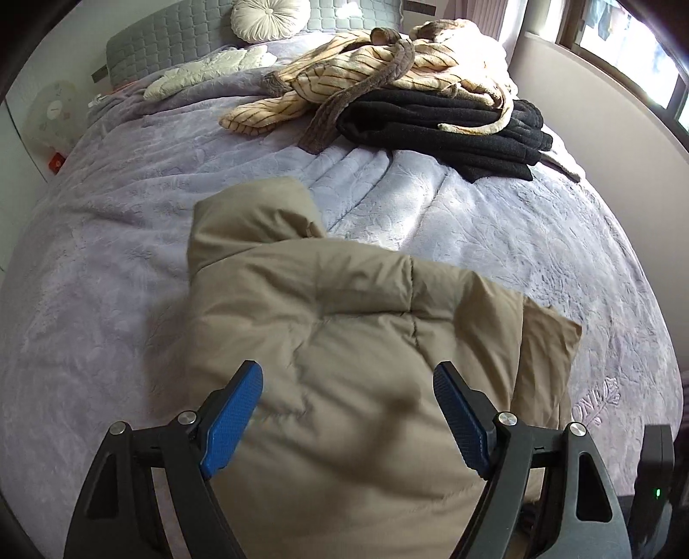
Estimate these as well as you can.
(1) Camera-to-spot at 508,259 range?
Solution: 30.8 cm
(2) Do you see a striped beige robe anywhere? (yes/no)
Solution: Yes
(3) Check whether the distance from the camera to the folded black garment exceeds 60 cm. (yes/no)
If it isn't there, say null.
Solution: No
